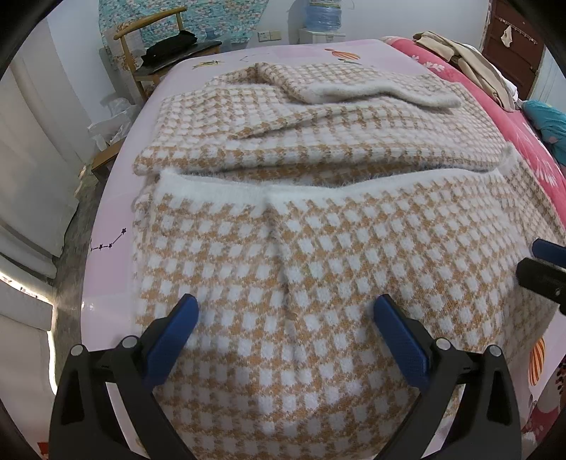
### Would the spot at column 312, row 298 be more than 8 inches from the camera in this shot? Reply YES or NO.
NO

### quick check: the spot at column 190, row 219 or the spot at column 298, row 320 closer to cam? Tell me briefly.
The spot at column 298, row 320.

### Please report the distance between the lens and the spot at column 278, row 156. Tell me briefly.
Estimated at 5 inches.

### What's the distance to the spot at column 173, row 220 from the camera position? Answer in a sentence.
It's 5 inches away.

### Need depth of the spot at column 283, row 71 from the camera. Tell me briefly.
Depth: 8 inches.

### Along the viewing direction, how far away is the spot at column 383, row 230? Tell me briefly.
Around 4 inches.

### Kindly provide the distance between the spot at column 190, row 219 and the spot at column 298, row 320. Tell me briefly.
3 inches

